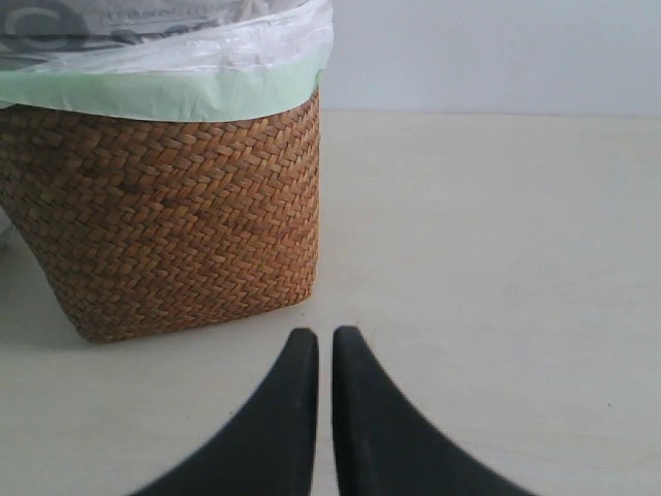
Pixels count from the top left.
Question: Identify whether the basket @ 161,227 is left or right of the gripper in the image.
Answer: With the gripper as reference, the basket @ 161,227 sits to the left.

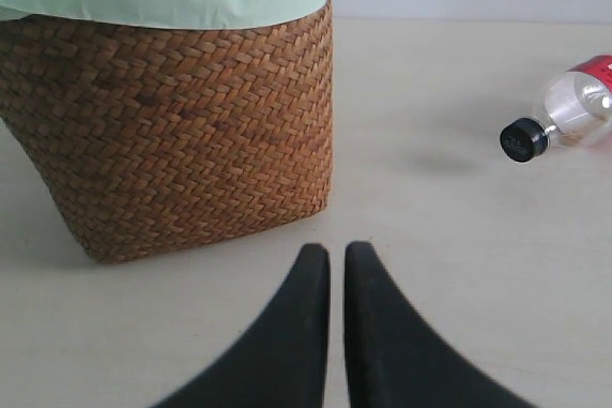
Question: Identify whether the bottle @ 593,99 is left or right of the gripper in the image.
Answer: With the gripper as reference, the bottle @ 593,99 sits to the right.

